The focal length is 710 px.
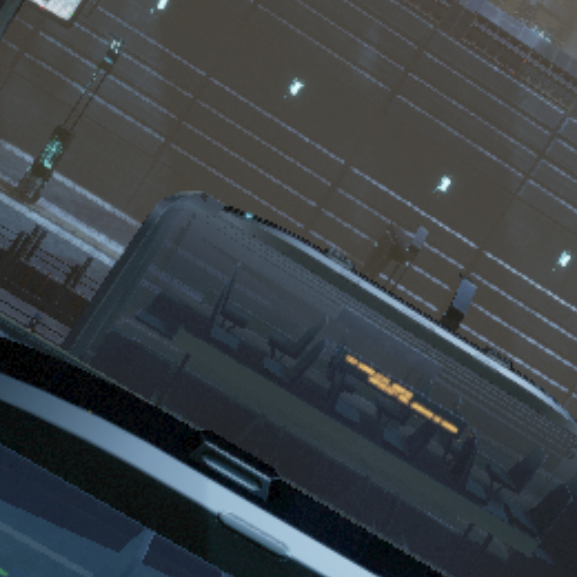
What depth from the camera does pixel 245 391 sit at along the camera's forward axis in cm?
1208

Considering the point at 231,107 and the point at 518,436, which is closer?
the point at 231,107

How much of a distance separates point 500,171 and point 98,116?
1489 cm

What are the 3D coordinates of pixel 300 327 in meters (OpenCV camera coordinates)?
(0.57, 1.21, 26.72)

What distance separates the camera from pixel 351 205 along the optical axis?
85.9 feet

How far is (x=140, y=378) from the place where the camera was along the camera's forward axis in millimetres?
12262

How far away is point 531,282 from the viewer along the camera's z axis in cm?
2644

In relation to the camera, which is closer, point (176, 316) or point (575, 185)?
point (176, 316)

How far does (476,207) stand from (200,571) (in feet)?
62.9

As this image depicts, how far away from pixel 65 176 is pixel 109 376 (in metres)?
16.5

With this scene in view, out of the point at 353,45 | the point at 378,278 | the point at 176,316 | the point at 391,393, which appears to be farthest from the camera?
the point at 378,278

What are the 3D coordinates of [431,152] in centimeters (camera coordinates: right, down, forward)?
(540, -518, 2574)

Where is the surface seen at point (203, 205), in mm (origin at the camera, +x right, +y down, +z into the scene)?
(-3062, -3260, 26761)

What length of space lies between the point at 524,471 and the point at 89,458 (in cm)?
940

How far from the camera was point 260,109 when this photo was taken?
25.6m

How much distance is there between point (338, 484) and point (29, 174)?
14.3m

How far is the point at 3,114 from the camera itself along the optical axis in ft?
86.8

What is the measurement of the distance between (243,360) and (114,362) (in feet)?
7.77

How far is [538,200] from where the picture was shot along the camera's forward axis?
84.3 ft

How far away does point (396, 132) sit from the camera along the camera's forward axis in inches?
1010

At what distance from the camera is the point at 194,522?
142 inches

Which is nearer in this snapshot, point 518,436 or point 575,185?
point 575,185

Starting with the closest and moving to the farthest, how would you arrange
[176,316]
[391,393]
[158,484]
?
[158,484], [391,393], [176,316]
